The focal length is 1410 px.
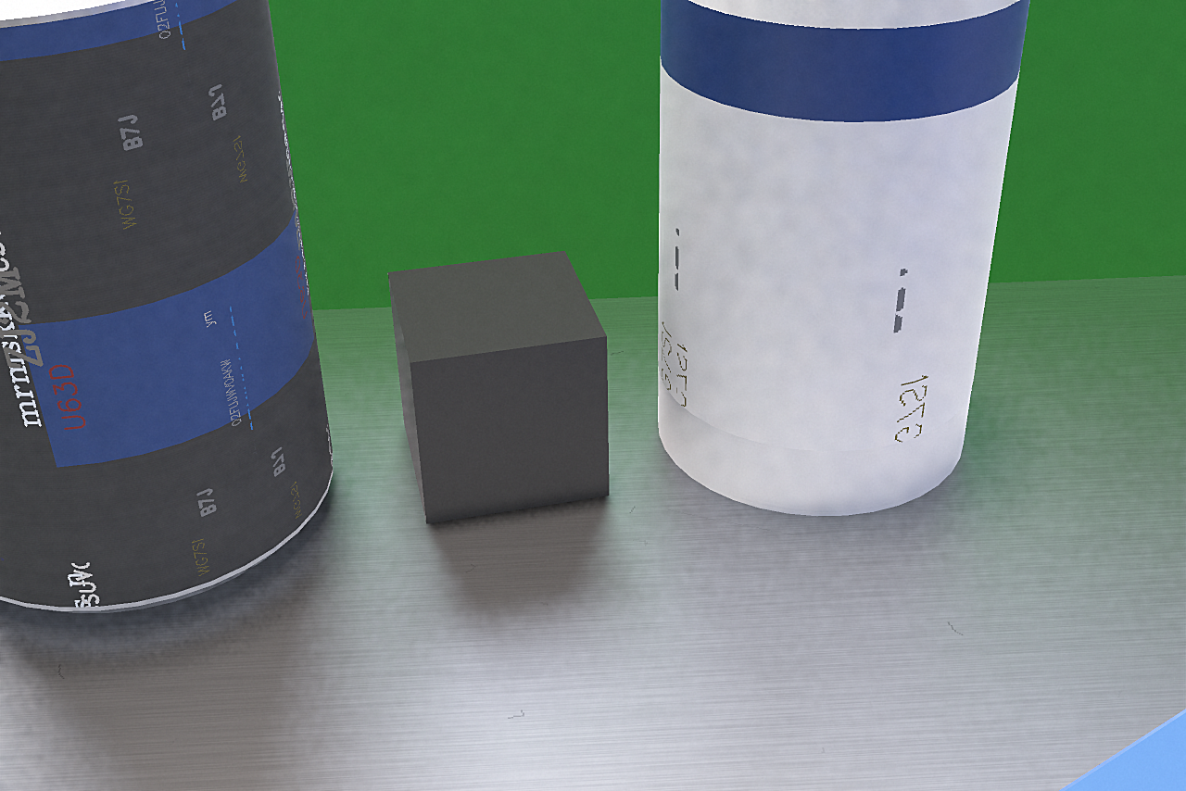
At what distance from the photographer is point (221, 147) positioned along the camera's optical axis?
0.707 ft

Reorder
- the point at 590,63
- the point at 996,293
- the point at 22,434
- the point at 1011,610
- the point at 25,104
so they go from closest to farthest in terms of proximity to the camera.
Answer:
the point at 25,104 < the point at 22,434 < the point at 1011,610 < the point at 996,293 < the point at 590,63

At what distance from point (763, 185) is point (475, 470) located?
0.076m

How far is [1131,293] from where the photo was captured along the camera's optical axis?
1.110ft

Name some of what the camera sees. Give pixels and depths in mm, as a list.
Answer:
- block (501,384): 254 mm

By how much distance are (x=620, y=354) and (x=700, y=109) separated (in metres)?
0.091

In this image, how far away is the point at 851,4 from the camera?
0.214 m

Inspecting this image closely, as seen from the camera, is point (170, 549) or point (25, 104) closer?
point (25, 104)

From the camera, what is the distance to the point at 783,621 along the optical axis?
0.241 m

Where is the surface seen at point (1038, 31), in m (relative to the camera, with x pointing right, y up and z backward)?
(0.189, 0.155, -0.597)

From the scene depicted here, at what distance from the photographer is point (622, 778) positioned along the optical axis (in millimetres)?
212

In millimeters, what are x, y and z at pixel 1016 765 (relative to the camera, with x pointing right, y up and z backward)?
(64, -56, -213)

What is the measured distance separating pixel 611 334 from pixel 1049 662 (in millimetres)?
131

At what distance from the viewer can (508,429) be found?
0.259 m

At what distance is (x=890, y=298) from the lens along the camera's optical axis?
0.794 ft

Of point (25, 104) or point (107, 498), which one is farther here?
point (107, 498)

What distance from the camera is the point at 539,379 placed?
0.255m

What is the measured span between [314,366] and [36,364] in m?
0.055
